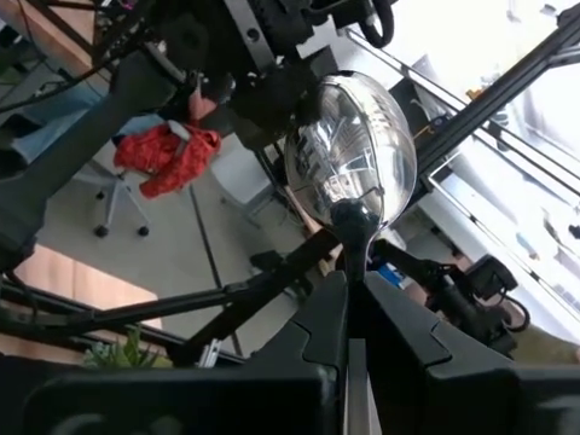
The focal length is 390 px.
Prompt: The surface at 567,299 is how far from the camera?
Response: 388.3 cm

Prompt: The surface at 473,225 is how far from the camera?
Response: 481.1 cm

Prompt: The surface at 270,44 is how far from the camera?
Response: 20.2 cm

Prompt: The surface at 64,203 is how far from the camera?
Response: 227.8 cm

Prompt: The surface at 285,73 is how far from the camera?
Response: 19.6 cm

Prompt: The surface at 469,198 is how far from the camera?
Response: 497.2 cm

